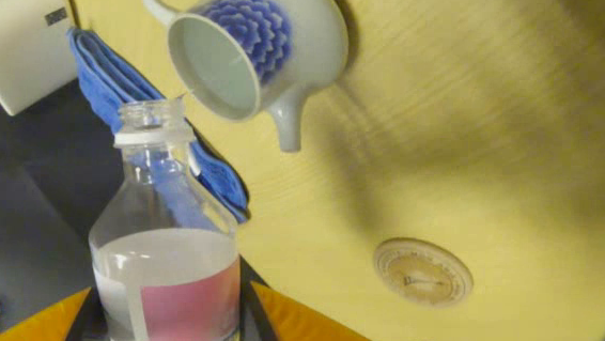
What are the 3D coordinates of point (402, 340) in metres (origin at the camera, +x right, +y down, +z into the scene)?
(0.170, 0.264, 0.422)

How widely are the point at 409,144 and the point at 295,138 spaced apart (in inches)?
3.33

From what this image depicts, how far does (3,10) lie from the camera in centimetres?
27.2

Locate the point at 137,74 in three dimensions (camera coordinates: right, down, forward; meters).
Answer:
(-0.203, -0.141, 0.379)

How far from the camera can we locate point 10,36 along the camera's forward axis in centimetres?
29.8

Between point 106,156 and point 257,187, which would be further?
point 106,156

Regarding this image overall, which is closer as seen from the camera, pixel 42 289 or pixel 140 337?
pixel 140 337

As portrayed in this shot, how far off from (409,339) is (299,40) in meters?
0.44

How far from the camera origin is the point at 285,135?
0.18 metres

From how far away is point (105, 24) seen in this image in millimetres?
347

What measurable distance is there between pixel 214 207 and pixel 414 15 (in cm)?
14.3

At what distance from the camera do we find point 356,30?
182 mm

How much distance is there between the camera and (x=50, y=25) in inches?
13.62

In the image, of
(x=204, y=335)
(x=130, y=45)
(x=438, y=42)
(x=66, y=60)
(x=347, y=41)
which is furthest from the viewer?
(x=66, y=60)

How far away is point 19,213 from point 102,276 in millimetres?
456

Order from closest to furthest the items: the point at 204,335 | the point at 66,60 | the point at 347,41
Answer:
the point at 204,335 → the point at 347,41 → the point at 66,60

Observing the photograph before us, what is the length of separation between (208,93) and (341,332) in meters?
0.14

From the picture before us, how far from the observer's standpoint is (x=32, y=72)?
0.38 metres

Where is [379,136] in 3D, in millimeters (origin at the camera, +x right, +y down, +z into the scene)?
(54, -24, 229)

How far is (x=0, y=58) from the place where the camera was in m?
0.30

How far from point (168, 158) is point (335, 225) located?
0.814 ft

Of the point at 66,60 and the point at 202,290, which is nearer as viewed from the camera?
the point at 202,290

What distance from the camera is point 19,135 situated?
42.1 cm
